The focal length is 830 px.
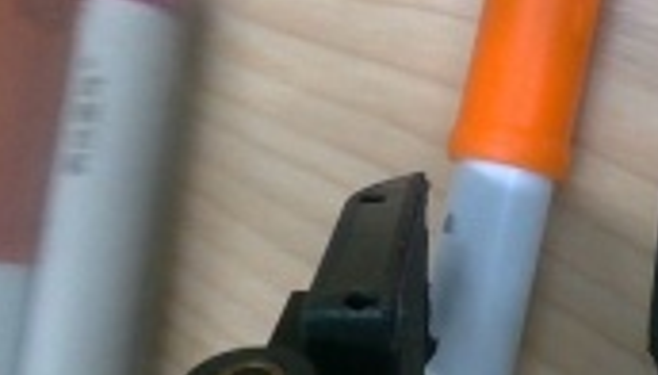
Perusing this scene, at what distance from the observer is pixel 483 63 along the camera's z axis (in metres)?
0.118

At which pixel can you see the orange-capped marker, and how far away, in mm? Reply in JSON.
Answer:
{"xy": [526, 97], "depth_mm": 113}

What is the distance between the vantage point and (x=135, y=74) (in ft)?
0.436

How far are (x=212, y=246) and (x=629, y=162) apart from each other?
0.225 ft

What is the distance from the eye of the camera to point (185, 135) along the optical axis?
5.78 inches

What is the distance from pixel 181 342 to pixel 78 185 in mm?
31

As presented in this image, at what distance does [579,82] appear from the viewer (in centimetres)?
11.7

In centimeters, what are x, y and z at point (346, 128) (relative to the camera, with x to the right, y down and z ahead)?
(0.3, -1.0, 13.6)

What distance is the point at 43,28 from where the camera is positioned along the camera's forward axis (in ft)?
0.452

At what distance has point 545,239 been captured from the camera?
0.398 feet

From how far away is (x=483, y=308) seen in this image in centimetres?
11.1

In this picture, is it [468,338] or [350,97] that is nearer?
[468,338]

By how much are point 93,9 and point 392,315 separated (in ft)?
0.274

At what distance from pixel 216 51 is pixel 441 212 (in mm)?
49

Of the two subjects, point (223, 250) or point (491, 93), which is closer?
point (491, 93)

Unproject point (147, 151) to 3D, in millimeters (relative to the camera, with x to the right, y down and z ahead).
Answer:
(-27, -5, 134)

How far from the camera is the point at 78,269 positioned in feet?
0.424
